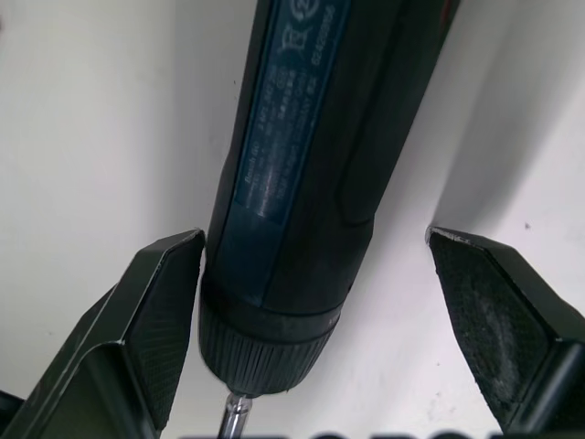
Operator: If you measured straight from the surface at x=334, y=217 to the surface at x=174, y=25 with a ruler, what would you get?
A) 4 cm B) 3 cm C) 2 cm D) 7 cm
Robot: D) 7 cm
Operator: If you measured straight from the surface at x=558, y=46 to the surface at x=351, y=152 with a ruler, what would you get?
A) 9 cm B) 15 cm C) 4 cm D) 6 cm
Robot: D) 6 cm
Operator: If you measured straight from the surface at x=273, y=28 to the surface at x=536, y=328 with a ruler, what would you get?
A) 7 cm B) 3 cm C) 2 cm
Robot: A) 7 cm
